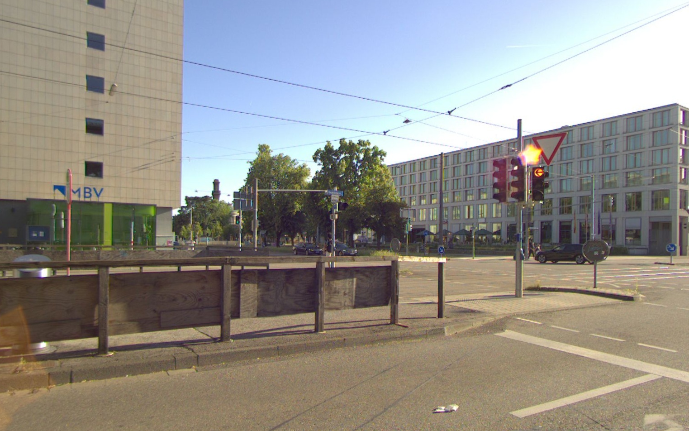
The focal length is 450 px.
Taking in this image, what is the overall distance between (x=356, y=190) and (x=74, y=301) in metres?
58.9

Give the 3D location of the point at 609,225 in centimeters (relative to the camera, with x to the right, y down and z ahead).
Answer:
(4257, 162, 7477)

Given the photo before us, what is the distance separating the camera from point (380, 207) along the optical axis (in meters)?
61.3

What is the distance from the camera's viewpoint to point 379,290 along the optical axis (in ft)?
23.5

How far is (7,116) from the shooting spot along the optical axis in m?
31.7

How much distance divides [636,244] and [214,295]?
8468 cm

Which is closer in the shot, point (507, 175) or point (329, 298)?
point (329, 298)

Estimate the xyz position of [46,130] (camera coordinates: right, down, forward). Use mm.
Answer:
(-22839, -6251, 33070)

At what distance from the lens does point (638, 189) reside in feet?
254

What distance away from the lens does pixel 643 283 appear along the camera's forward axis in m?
15.5

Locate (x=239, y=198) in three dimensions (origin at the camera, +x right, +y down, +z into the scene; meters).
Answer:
(-8.26, -1.23, 34.51)

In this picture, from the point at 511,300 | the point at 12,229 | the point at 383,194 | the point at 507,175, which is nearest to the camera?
the point at 511,300

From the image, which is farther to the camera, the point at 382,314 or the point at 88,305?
the point at 382,314

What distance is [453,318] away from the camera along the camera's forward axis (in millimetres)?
7770

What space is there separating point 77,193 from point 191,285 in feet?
100

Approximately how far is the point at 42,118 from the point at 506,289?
35.4 m

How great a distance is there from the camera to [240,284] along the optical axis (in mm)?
5772

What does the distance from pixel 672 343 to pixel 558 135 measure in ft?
18.6

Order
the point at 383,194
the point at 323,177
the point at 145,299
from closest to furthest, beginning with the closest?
the point at 145,299 < the point at 383,194 < the point at 323,177

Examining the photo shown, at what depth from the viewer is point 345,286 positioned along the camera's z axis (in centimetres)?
674

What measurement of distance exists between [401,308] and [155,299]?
500cm

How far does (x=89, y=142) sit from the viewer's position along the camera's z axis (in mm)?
34673

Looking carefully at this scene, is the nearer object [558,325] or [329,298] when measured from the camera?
[329,298]
